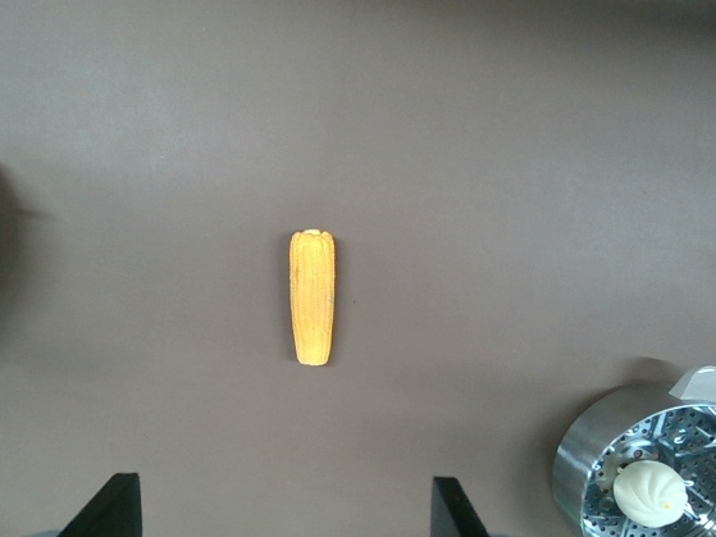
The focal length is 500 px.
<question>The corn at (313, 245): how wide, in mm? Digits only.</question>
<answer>48</answer>
